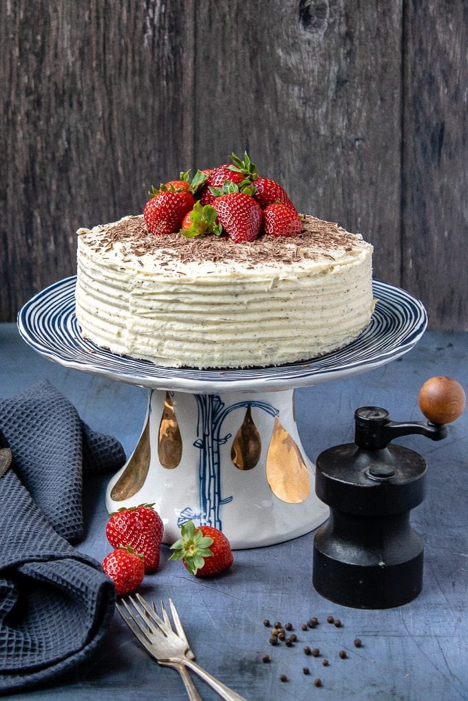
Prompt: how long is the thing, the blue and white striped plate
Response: Approximately 29 cm.

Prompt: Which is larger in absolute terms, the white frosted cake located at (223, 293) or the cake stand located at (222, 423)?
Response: I think the cake stand.

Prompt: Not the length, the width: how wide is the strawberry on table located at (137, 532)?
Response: Looks like 4 cm.

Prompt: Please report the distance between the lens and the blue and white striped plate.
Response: About 102 cm from the camera.

